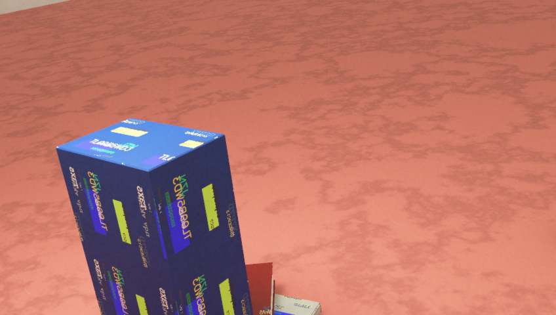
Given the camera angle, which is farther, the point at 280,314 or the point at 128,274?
the point at 280,314

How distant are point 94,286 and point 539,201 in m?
0.473

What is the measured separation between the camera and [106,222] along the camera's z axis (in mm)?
392

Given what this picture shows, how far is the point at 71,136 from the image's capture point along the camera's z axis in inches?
42.26

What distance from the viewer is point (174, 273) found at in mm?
368

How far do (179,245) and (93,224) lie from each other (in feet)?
0.248

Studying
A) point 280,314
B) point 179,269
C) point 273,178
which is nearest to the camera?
point 179,269

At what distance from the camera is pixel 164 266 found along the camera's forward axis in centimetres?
36.6

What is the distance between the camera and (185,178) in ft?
1.192

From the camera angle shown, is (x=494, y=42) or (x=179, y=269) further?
(x=494, y=42)

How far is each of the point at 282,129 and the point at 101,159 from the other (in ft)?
2.025

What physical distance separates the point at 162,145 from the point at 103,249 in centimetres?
9.1

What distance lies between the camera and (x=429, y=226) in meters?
0.628

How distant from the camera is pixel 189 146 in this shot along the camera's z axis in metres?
0.370

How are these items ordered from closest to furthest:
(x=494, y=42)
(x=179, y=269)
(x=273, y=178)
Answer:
(x=179, y=269), (x=273, y=178), (x=494, y=42)

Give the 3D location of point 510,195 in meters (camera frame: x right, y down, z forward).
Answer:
(0.262, 0.043, 0.671)

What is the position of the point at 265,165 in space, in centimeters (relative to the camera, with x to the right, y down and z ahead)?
(-1.7, 1.1, 84.0)

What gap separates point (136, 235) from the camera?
37.4 centimetres

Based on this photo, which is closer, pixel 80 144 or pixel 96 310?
pixel 80 144

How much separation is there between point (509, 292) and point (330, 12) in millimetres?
1676

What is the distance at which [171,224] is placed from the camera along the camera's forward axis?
36.0cm

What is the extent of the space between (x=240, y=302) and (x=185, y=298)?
2.22 inches

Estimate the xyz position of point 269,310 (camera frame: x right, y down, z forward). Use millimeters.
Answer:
(-7, 122, 476)
